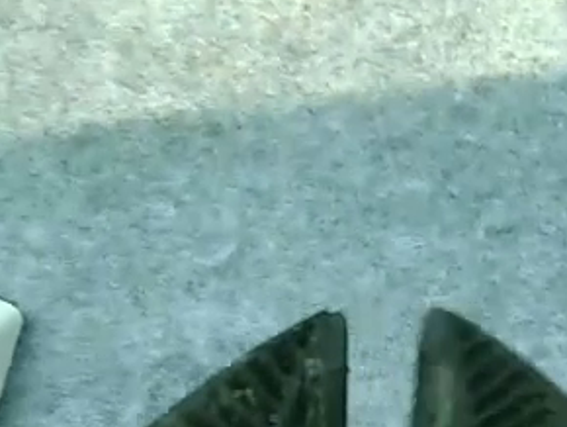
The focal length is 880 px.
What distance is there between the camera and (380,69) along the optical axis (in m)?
0.239

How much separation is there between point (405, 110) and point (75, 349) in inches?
4.71

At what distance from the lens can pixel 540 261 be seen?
9.29 inches

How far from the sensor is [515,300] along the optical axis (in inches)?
9.42

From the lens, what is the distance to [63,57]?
25.9cm

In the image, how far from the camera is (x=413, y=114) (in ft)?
0.782

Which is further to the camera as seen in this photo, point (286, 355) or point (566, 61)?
point (566, 61)

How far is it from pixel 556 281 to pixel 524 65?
0.060 m

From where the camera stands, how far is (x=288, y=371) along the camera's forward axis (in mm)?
109

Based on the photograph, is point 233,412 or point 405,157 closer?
point 233,412

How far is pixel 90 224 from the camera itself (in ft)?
0.869

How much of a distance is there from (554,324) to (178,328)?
0.352 feet

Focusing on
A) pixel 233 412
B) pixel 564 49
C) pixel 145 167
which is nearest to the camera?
pixel 233 412

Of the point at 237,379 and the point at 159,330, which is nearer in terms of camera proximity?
the point at 237,379

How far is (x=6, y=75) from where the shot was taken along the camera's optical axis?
10.40 inches

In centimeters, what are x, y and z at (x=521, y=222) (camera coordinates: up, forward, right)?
(-0.3, 23.5, 6.5)

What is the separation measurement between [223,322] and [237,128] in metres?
0.056

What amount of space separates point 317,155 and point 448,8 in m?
0.054

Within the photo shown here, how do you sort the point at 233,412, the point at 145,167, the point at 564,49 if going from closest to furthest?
the point at 233,412 → the point at 564,49 → the point at 145,167

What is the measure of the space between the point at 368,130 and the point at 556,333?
0.252 feet

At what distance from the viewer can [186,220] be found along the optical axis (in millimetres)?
258

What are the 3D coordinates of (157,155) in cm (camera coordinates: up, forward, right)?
(1.6, 25.7, -3.5)

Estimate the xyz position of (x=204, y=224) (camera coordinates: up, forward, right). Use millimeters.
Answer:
(-3, 257, -22)
